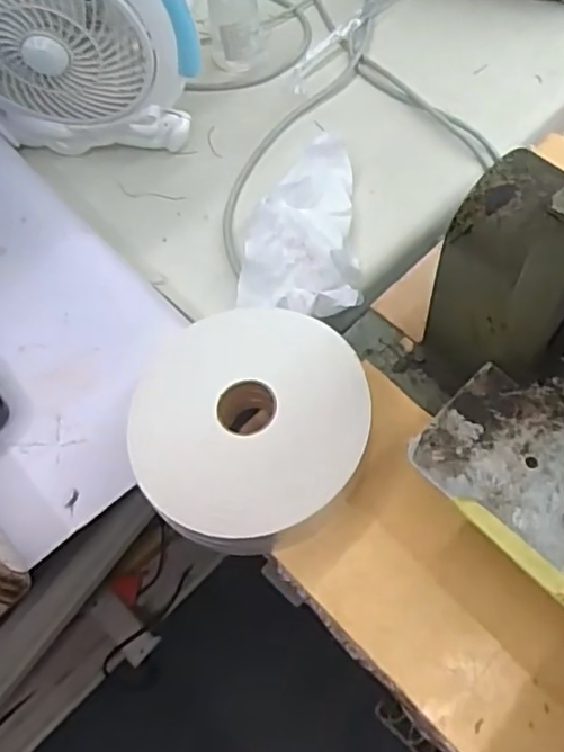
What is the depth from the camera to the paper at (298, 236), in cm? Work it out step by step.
Edge pixels: (322, 131), (322, 318)
Actual size across the line of sight ~ 17.9 cm
Size in pixels = 318 - 131 = 187 px
Focal length ~ 680 px
Depth = focal length * actual size / size in pixels = 680 * 17.9 / 187 = 65.1 cm
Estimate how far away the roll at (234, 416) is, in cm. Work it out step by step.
Edge pixels: (126, 430), (371, 430)
Actual size across the line of sight ~ 17.3 cm
Size in pixels = 371 - 126 = 245 px
Depth = focal length * actual size / size in pixels = 680 * 17.3 / 245 = 48.0 cm
